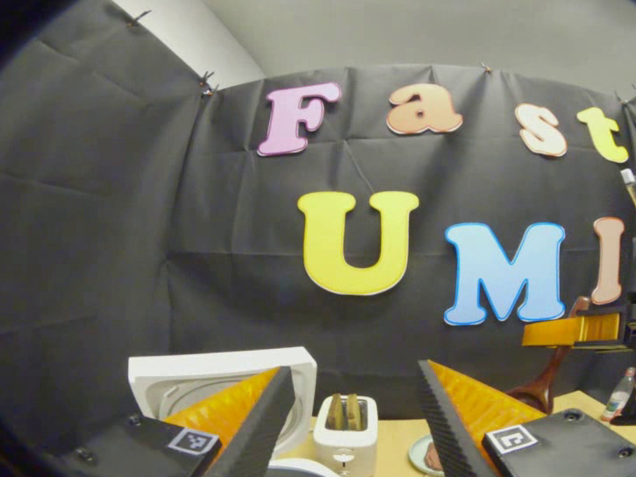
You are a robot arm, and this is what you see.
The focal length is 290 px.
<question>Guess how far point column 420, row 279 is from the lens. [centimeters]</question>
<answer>Point column 420, row 279 sits about 74 cm away.</answer>
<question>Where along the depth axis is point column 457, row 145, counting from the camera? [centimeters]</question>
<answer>Looks like 75 cm.</answer>
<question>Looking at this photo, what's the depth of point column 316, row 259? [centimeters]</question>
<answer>Somewhere near 83 cm.</answer>
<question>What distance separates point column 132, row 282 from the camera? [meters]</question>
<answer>0.75 m, roughly.</answer>
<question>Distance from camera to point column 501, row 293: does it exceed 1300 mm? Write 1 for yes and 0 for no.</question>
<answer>0</answer>
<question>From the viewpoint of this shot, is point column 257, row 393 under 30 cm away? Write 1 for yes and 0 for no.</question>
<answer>1</answer>
